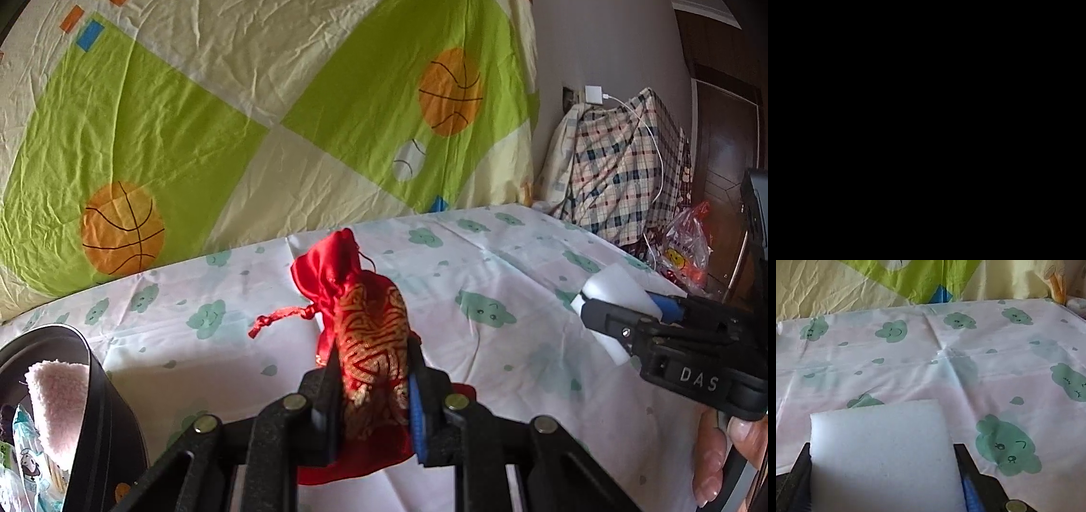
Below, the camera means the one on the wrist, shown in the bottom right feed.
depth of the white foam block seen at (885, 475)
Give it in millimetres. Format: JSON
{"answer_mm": 97}
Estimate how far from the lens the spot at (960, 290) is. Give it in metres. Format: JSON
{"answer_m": 0.461}
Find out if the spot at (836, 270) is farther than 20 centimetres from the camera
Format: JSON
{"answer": true}
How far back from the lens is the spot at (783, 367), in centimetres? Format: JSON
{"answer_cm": 31.1}
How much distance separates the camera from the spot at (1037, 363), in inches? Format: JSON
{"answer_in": 12.0}
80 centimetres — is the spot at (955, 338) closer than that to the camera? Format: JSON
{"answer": true}
